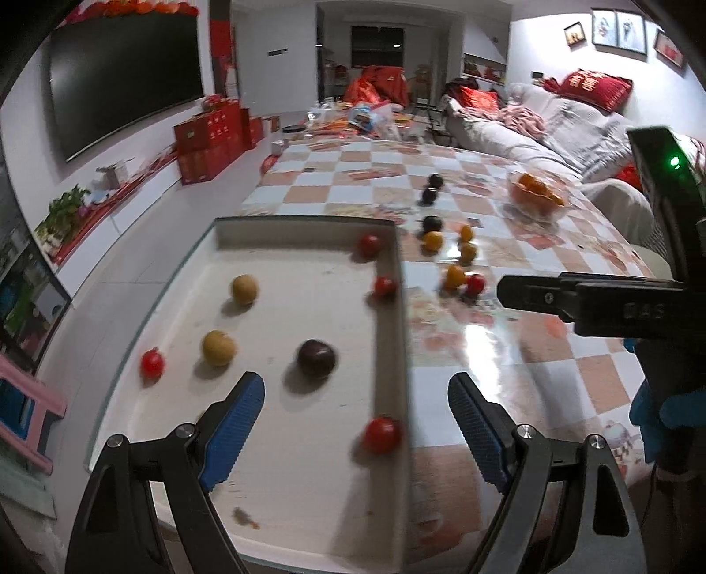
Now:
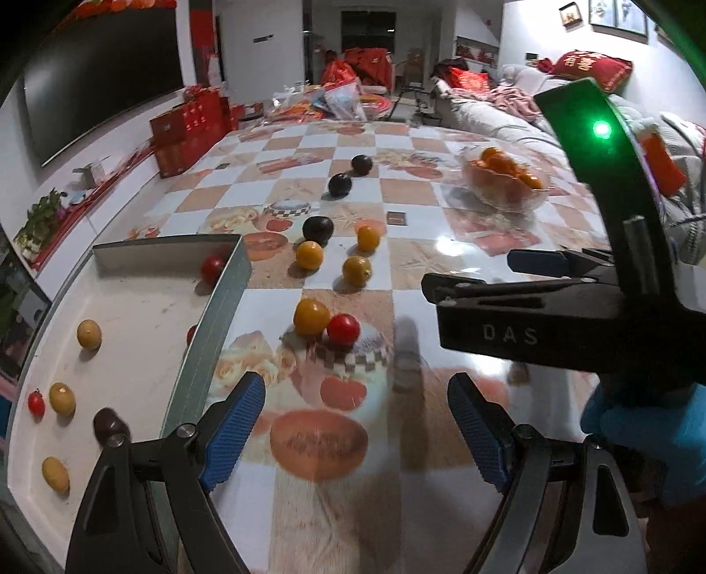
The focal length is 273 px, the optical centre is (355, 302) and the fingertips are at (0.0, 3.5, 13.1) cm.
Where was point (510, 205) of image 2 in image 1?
[542, 217]
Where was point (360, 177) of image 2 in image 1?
[436, 191]
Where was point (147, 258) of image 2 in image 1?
[282, 234]
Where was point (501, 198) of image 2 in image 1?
[537, 211]
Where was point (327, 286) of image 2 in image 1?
[451, 262]
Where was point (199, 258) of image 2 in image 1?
[350, 236]
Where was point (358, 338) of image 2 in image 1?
[482, 291]
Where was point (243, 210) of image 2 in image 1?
[357, 207]
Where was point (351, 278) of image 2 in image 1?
[466, 257]
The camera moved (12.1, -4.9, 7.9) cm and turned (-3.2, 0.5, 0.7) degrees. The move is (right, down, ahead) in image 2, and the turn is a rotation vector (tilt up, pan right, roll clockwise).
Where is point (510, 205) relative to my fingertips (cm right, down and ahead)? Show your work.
Match in image 1: (542, 217)
Lens distortion: too large to triangulate
Estimated depth: about 26.4 cm
Right of the camera: about 17.9 cm
Down from the camera: about -11.1 cm
Offset = (right, down, depth) - fingertips = (17.9, -11.1, 26.4) - (0.0, 3.5, 13.1) = (17.9, -14.6, 13.3) cm
Is that point where the fingertips would close? no
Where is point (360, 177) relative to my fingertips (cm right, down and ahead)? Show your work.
Match in image 1: (436, 191)
Lens distortion: too large to triangulate
Estimated depth: about 31.8 cm
Right of the camera: about 0.6 cm
Down from the camera: about -15.7 cm
Offset = (right, down, depth) - fingertips = (0.6, -15.7, 31.8) - (0.0, 3.5, 13.1) = (0.6, -19.2, 18.7) cm
Is that point where the fingertips would close? no
